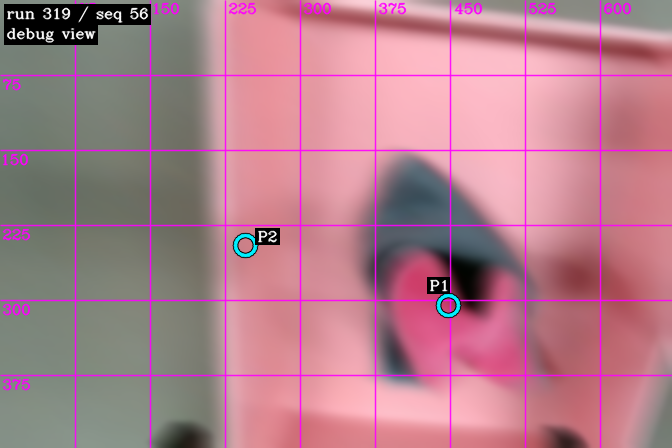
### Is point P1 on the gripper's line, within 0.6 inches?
no

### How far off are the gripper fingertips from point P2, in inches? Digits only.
7.3

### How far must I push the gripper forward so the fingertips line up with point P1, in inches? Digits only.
6.6

